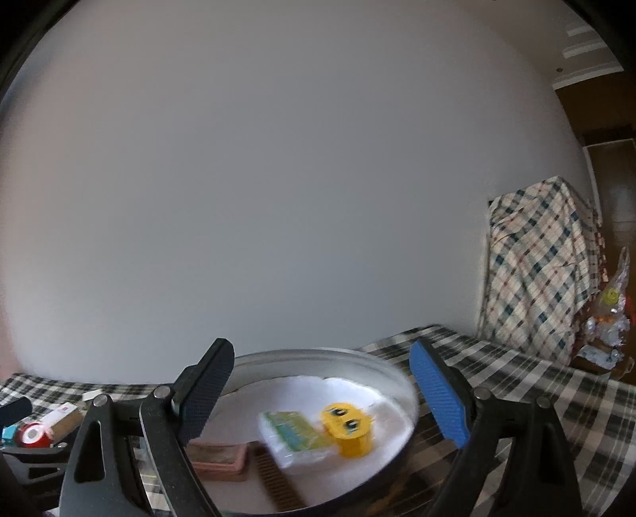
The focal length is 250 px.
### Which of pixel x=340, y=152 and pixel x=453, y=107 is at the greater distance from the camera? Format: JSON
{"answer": "pixel x=453, y=107"}

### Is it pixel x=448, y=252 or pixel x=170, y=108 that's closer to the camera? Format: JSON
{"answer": "pixel x=170, y=108"}

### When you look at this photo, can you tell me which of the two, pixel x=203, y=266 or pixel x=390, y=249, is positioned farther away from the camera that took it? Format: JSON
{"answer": "pixel x=390, y=249"}

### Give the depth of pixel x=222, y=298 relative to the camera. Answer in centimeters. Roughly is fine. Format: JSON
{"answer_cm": 37}

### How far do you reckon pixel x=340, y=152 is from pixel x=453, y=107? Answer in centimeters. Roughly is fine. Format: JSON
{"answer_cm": 42}

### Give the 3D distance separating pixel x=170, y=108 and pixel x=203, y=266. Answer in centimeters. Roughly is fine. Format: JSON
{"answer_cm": 31}

